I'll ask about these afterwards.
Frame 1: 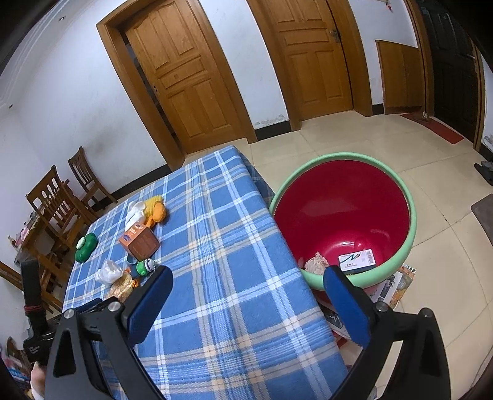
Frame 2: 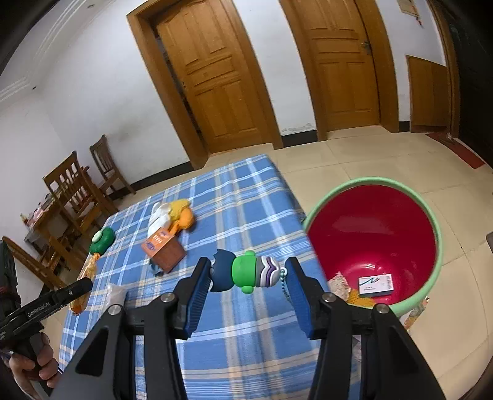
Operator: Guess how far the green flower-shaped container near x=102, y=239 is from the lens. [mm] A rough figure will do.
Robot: 384 mm
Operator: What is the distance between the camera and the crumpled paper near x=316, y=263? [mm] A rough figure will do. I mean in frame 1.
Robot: 395 mm
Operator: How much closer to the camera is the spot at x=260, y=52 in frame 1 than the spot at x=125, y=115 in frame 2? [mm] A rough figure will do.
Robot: 392 mm
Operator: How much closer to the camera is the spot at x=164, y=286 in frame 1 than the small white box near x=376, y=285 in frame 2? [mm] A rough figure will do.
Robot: 254 mm
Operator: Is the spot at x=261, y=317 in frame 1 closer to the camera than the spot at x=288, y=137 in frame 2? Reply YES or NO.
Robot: YES
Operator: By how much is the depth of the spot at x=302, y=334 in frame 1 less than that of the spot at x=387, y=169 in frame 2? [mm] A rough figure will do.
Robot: 941 mm
